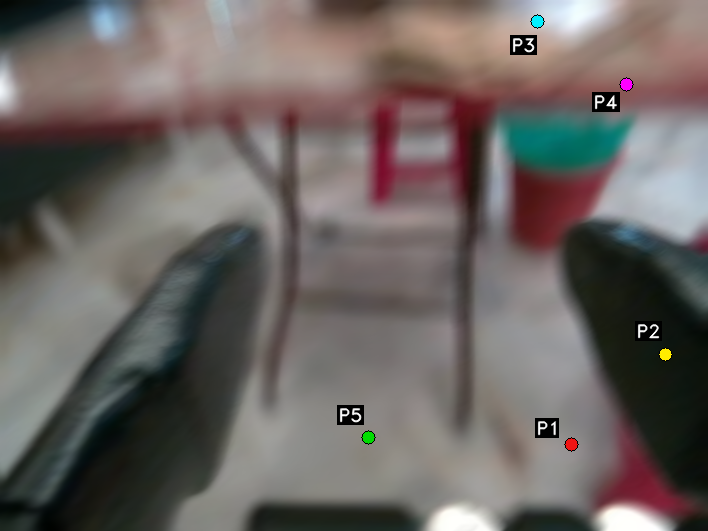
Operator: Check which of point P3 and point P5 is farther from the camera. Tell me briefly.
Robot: Farther: point P5
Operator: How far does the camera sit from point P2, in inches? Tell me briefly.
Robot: About 2.7 in.
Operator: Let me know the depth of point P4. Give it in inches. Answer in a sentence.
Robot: The depth is 10.9 in.
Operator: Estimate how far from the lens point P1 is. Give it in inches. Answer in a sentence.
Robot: The depth is 33.3 in.
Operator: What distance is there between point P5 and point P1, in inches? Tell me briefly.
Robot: Roughly 15.1 in in a straight line.
